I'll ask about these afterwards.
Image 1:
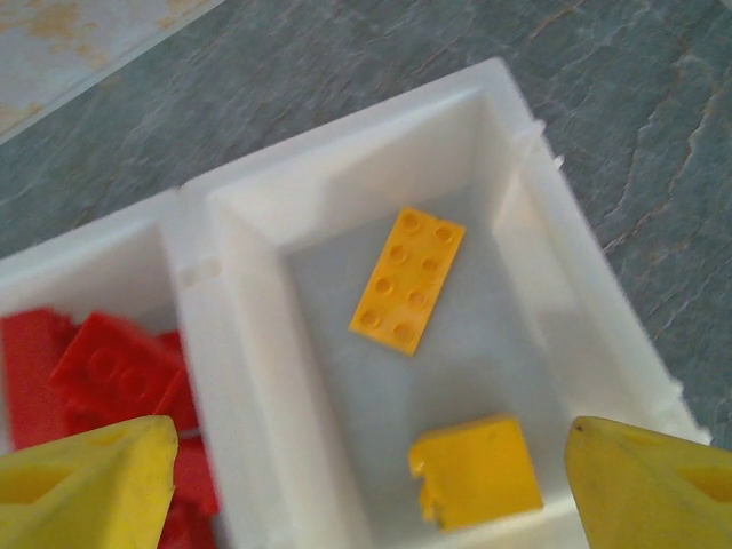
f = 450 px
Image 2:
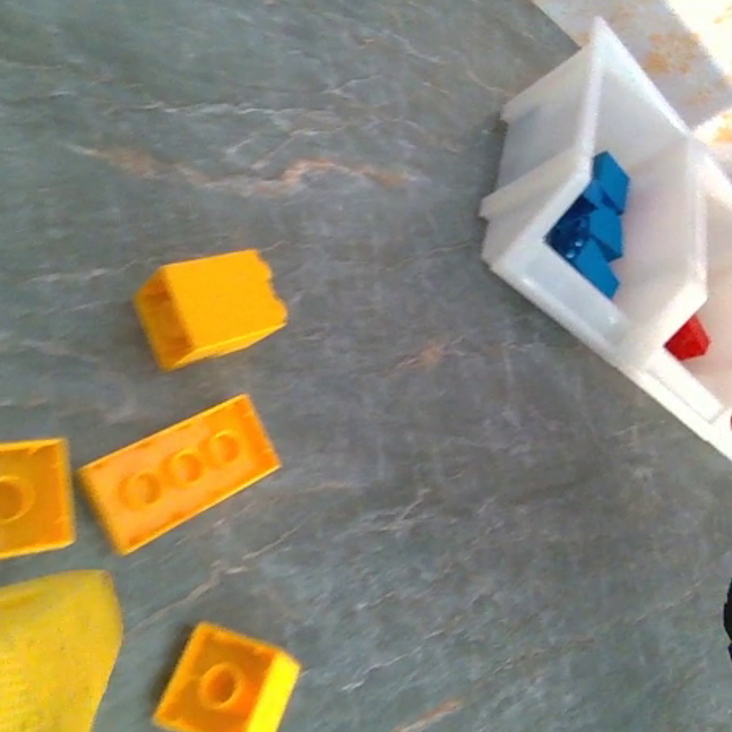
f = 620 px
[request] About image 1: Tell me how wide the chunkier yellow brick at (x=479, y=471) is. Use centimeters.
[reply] I'd estimate 4.1 centimeters.
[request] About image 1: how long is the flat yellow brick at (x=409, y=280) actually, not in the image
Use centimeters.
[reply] Estimated 6.4 centimeters.
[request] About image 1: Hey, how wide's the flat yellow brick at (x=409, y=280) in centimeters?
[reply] It measures about 3.1 centimeters.
